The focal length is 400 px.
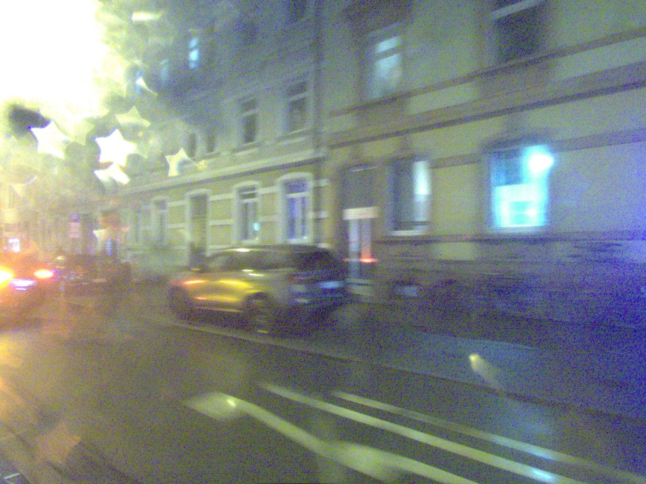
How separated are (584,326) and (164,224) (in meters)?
16.3

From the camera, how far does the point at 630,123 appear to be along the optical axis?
317 inches

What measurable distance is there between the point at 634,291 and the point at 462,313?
3.15 meters

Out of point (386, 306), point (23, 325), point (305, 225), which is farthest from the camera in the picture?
point (305, 225)

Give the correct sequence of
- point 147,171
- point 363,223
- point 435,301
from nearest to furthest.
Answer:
1. point 435,301
2. point 363,223
3. point 147,171

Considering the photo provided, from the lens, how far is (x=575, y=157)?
8.57 metres

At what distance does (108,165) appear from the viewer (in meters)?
22.1

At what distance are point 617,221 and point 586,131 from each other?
185cm

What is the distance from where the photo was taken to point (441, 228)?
10228mm

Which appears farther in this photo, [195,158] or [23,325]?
[195,158]

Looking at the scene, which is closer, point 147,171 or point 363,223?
point 363,223

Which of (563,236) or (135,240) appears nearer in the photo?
(563,236)

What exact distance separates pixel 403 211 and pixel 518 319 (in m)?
4.09

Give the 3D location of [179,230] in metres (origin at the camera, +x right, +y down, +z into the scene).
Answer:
(-6.32, -0.48, 17.33)

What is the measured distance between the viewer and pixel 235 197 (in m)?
15.1

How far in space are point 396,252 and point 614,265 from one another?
4.64m

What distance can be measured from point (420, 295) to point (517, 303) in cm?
217

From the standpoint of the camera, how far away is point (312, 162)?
12752 millimetres

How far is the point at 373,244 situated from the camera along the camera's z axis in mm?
11638

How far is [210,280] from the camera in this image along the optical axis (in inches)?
330

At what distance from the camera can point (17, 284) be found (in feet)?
25.8

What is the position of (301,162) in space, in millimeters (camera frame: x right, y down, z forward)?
(-701, -2484, 12930)

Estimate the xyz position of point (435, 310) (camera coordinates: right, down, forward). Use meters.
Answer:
(2.69, 1.61, 9.92)
